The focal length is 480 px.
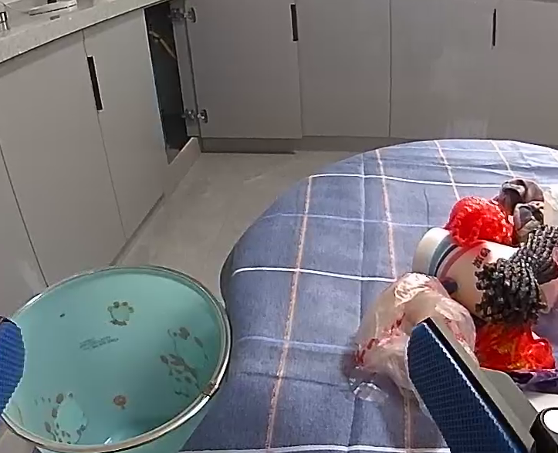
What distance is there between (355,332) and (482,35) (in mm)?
1724

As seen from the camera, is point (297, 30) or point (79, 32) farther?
point (297, 30)

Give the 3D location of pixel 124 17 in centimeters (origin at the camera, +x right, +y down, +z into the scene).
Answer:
(-44.8, -62.1, 126.6)

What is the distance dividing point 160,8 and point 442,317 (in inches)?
73.48

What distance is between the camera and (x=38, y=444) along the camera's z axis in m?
0.289

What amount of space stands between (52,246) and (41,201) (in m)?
0.120

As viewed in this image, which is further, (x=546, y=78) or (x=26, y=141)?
(x=546, y=78)

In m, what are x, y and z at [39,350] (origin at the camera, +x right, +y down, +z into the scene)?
(-0.237, 0.131, 0.428)

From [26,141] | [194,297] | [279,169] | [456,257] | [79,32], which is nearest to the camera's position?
[456,257]

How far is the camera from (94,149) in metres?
1.183

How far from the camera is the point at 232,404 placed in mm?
310

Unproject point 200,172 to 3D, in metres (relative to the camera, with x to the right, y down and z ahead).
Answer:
(-0.328, -0.226, 1.969)

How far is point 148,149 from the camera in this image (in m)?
1.531

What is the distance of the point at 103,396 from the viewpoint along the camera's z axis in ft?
1.676

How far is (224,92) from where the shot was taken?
196.1cm

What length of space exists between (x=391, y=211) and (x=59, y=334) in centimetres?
37.9

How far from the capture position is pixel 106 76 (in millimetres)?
1200

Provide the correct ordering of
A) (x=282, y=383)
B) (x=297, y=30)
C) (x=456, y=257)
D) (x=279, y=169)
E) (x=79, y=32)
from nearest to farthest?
(x=282, y=383) < (x=456, y=257) < (x=79, y=32) < (x=297, y=30) < (x=279, y=169)

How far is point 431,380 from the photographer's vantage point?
0.102 meters

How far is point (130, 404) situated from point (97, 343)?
0.104 m

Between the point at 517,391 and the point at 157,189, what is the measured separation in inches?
63.96

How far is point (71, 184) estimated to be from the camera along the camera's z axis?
1.089 metres

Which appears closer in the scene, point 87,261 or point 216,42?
point 87,261
